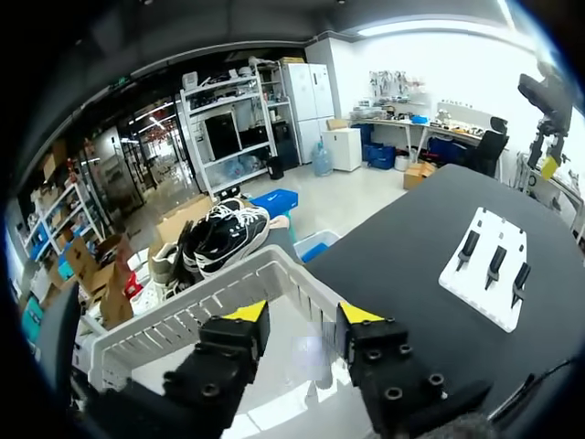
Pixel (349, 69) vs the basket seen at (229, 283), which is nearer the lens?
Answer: The basket seen at (229, 283)
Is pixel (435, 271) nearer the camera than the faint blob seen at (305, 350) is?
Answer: No
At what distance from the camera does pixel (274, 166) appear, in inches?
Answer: Around 112.0in
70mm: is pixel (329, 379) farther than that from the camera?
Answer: Yes
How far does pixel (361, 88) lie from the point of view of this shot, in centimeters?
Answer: Around 297.5cm
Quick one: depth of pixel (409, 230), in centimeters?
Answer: Around 33.2cm
